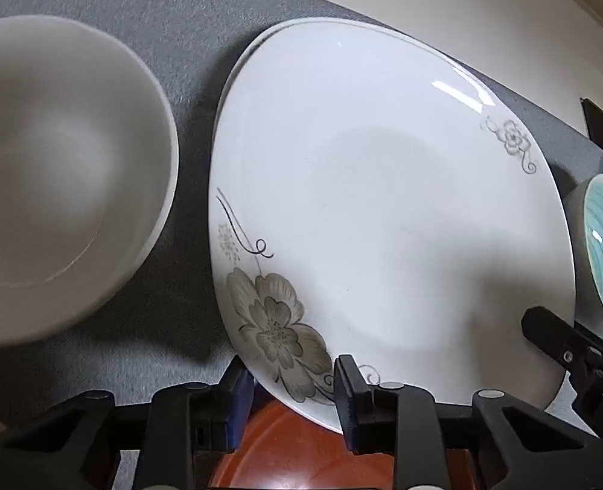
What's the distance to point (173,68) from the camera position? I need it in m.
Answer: 0.200 metres
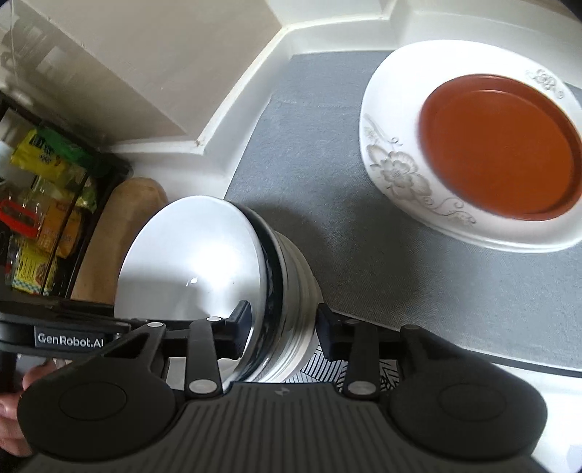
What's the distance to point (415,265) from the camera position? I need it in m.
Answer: 0.172 metres
